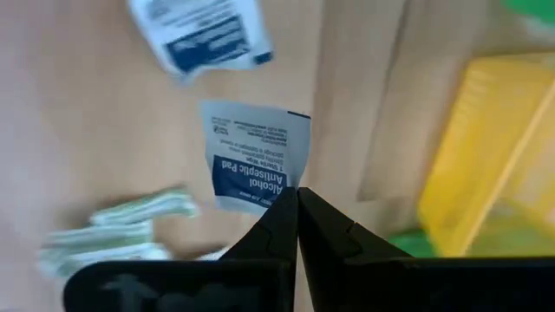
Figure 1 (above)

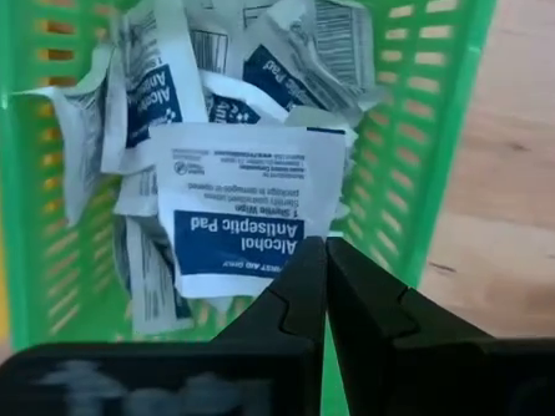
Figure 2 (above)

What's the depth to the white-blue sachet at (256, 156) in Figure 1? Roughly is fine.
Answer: around 10 centimetres
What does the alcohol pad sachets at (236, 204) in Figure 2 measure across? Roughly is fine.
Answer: around 5 centimetres
